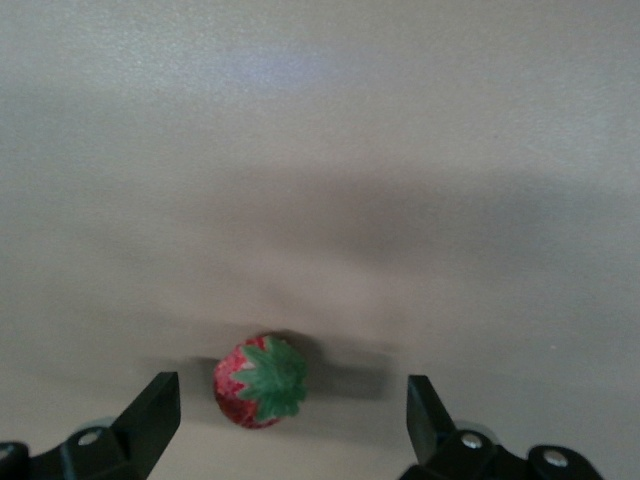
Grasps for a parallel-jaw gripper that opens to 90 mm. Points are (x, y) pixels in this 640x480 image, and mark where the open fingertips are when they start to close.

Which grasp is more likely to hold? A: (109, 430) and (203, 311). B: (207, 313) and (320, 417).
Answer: B

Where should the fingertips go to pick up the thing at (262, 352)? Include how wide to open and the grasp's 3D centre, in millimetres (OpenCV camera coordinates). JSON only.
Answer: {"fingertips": [[194, 348], [333, 387]], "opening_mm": 57, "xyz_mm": [-23, 50, 152]}

